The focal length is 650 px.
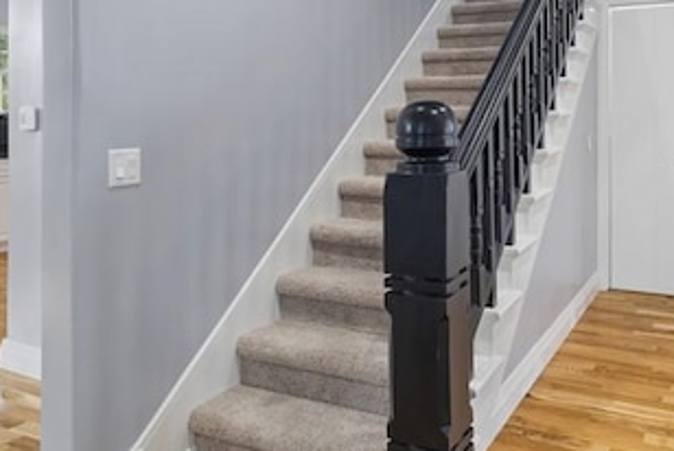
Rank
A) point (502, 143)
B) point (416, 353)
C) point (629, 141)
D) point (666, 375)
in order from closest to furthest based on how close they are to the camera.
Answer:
point (416, 353) < point (502, 143) < point (666, 375) < point (629, 141)

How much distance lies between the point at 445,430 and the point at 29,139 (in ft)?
8.11

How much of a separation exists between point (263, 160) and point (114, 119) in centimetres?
77

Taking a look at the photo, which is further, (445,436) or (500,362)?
(500,362)

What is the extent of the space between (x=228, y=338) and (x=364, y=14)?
179 cm

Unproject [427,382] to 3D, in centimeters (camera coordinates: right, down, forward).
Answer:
(26, 43, 188)

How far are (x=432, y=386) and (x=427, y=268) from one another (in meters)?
0.33

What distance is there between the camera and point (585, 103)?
3709 millimetres

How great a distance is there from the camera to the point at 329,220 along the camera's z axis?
314 cm

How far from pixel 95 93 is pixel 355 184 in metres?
1.40

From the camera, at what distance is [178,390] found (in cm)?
243

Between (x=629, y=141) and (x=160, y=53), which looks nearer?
(x=160, y=53)

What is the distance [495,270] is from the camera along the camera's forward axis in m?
2.45

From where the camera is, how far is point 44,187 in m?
2.04

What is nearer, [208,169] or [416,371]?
[416,371]

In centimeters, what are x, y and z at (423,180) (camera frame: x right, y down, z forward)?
(25, -13, 180)

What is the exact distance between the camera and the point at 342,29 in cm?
317

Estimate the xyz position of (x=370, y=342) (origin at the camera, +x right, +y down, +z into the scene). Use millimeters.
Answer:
(140, 427, 2528)

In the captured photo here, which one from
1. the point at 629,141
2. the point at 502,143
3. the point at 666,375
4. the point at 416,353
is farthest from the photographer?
the point at 629,141

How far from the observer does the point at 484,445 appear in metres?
2.38

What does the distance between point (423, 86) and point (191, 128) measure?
171 cm

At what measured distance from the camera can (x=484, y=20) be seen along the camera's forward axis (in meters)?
4.16

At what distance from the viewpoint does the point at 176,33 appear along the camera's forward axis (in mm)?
2240
